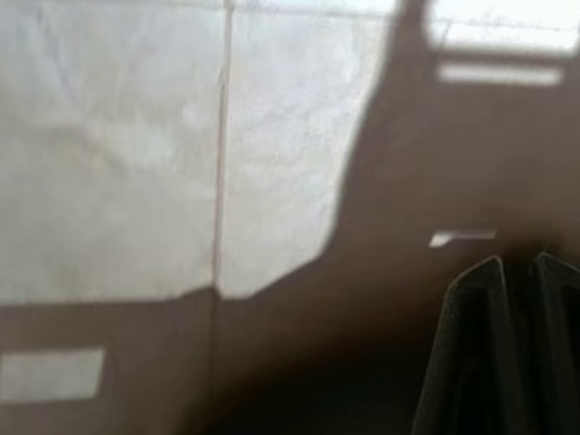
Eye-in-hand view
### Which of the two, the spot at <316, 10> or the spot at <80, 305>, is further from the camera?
Ranking the spot at <316, 10> and the spot at <80, 305> by depth, the farther comes out as the spot at <80, 305>.

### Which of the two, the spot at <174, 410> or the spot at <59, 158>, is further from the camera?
Ranking the spot at <174, 410> and the spot at <59, 158> by depth, the farther comes out as the spot at <174, 410>.

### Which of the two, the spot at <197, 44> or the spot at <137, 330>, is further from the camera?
Ranking the spot at <197, 44> and the spot at <137, 330> by depth, the farther comes out as the spot at <137, 330>.

